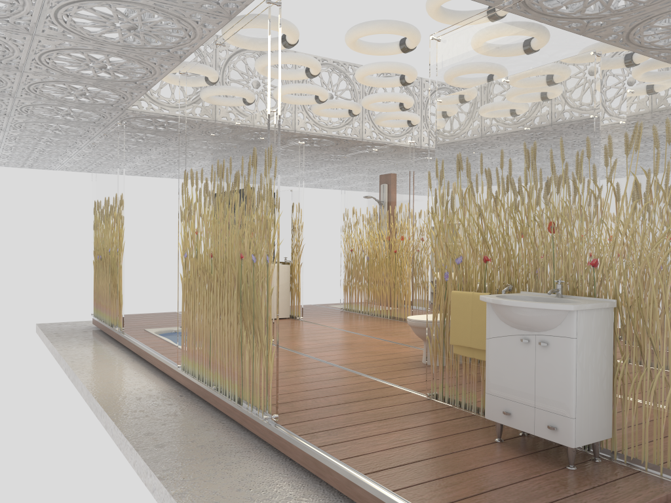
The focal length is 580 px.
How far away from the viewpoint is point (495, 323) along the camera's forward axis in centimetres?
323

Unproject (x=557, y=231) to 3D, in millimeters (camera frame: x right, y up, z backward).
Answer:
(1243, 112, -3247)

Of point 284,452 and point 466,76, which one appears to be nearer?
point 284,452

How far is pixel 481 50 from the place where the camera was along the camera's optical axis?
3.73 metres

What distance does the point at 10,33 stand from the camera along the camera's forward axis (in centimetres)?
470

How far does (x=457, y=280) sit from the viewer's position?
392cm

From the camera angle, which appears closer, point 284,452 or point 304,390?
point 284,452

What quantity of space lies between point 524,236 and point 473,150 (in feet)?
2.31

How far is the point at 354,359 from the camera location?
18.4 feet

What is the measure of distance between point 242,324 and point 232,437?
0.74 m

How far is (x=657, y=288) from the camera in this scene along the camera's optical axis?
2.78m

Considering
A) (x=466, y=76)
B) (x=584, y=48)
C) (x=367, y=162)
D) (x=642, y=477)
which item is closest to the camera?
(x=642, y=477)

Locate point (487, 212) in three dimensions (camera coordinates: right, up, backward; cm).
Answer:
(96, 25, -369)

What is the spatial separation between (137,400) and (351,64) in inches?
256

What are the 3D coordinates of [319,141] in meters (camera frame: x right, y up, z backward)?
(-0.26, 1.80, -9.48)

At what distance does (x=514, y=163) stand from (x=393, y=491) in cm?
202

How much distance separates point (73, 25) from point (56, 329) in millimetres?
5244

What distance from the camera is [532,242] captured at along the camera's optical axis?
11.1ft

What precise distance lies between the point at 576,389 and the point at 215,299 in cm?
254

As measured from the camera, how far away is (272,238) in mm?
3591

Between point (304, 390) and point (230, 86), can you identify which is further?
point (304, 390)

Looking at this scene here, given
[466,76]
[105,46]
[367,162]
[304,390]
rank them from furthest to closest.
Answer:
[367,162]
[105,46]
[304,390]
[466,76]

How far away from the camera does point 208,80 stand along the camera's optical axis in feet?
14.5
